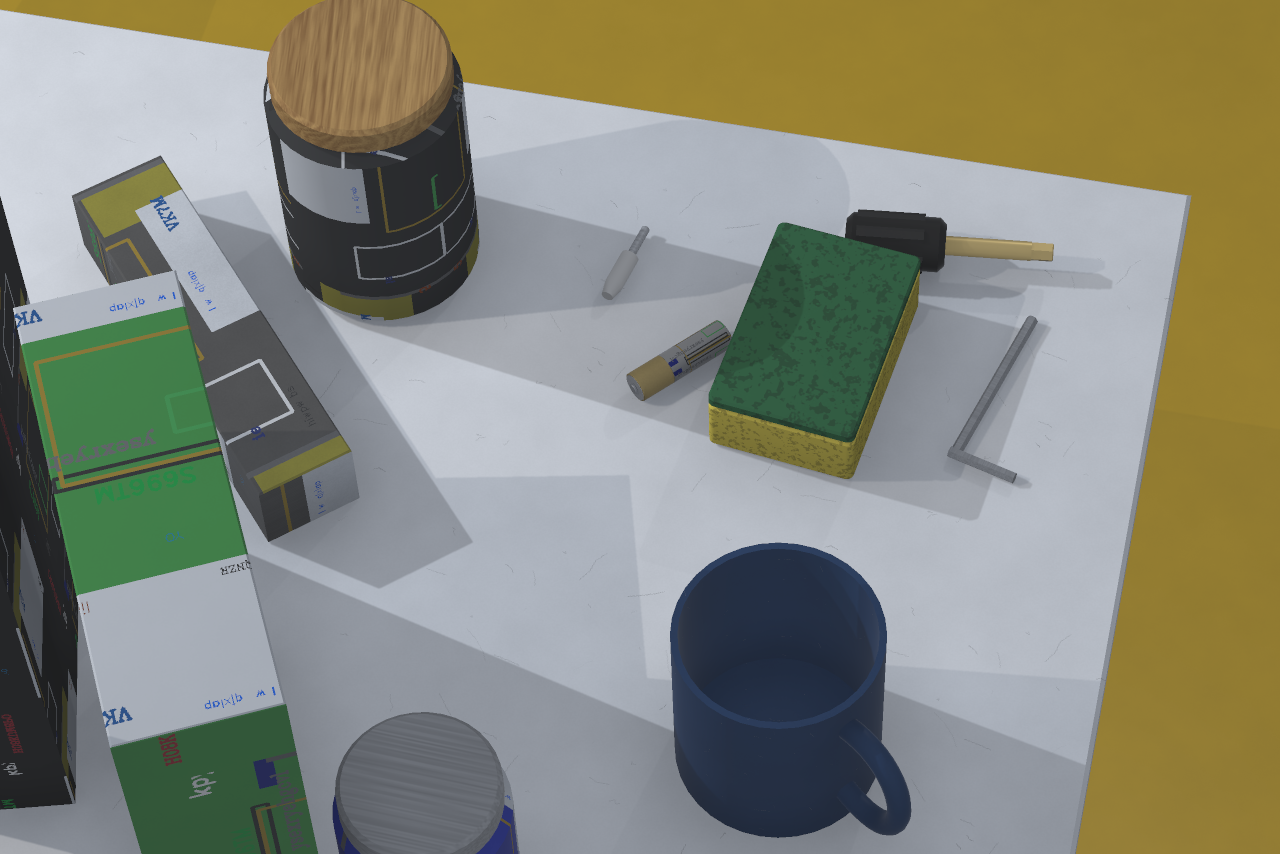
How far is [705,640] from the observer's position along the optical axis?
5.073 feet

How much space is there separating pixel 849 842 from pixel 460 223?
1.109 ft

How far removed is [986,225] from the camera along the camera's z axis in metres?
1.72

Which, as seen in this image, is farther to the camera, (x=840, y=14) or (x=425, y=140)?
(x=840, y=14)

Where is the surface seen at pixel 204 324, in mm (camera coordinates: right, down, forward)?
(-194, -46, 1649)

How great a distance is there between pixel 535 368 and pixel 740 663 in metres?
0.18

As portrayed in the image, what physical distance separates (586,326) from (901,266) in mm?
147

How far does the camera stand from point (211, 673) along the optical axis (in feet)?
4.19

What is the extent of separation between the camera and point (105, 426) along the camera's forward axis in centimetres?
133.8

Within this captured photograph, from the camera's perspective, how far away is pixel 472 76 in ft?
8.83

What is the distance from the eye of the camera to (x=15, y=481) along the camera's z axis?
57.47 inches

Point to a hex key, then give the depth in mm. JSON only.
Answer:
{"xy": [985, 404], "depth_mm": 1654}

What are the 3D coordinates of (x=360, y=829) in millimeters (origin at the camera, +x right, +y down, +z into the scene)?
(-105, 151, 1394)

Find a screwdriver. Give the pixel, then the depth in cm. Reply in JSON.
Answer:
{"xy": [934, 239], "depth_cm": 168.1}

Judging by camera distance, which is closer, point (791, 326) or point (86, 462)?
point (86, 462)

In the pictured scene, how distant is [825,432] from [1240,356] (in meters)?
0.98

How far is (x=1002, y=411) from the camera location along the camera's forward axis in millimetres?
1657

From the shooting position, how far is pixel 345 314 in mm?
1689

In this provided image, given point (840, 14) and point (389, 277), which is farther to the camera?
point (840, 14)
